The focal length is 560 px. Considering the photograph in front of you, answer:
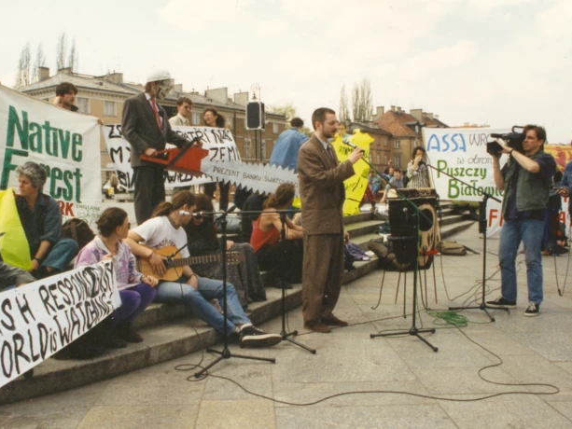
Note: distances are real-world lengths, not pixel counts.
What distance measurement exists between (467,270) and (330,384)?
613 centimetres

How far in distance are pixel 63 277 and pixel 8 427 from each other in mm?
1003

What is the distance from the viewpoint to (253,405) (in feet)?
12.1

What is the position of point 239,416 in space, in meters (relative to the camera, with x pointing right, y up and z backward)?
(-0.29, -1.27, -3.52)

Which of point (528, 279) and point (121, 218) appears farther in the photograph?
point (528, 279)

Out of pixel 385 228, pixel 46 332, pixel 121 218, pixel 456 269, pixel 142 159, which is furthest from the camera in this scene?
pixel 385 228

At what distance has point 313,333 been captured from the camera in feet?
18.2

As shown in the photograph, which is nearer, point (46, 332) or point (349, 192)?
point (46, 332)

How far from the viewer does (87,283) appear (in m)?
4.06

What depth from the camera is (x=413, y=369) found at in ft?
14.5

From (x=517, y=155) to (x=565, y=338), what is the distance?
1.97 m

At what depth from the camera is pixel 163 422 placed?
342cm

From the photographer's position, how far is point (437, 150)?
11.2 metres

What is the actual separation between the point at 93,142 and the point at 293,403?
446cm

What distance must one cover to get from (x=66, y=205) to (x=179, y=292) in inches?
88.0

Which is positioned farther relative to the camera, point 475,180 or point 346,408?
point 475,180

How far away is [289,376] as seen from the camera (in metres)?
4.29

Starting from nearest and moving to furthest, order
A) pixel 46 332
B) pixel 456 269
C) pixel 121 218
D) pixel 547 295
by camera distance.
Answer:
pixel 46 332 → pixel 121 218 → pixel 547 295 → pixel 456 269

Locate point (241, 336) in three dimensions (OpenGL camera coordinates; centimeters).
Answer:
(-41, -110, -507)

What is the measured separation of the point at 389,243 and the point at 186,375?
4965mm

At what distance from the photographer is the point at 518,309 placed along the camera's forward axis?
6584mm

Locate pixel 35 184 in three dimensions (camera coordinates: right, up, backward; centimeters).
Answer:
(-228, 28, -506)

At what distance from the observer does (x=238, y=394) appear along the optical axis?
390cm
